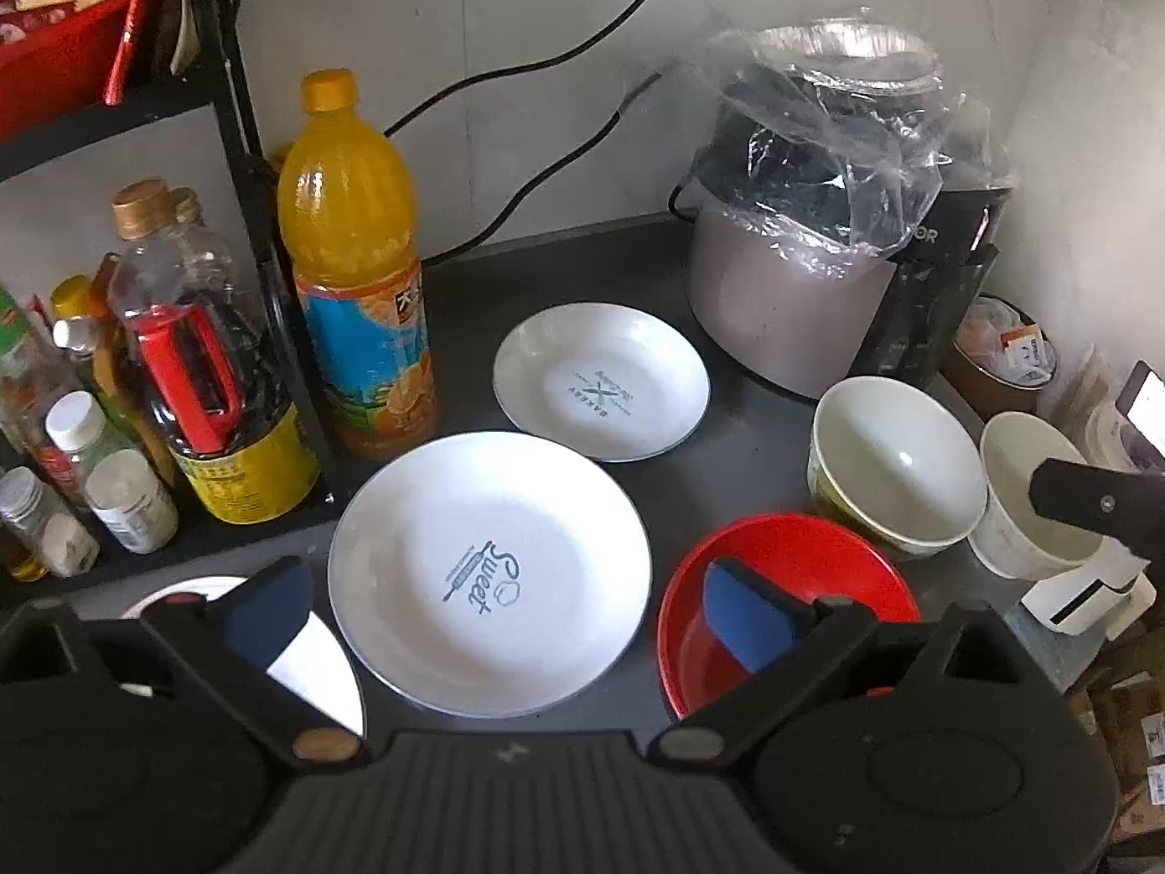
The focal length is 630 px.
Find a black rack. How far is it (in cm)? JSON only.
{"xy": [223, 64], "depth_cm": 23.3}
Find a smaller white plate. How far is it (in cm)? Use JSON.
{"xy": [600, 391], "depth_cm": 52.3}
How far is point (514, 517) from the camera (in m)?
0.44
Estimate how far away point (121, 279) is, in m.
0.29
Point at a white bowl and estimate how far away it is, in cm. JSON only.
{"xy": [897, 465], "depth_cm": 44.4}
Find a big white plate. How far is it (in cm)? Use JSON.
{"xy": [432, 525], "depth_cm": 43.4}
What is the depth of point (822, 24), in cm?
42.7
